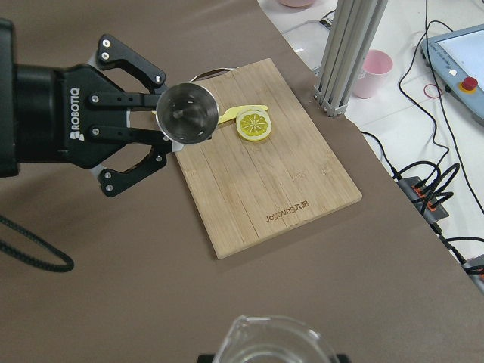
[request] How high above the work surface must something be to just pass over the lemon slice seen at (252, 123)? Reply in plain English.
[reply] Its top is 1.1 inches up.
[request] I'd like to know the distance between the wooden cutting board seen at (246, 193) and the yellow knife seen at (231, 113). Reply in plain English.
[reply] Straight line: 6.0 inches.
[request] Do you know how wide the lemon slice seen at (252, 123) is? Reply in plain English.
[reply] 2.3 inches
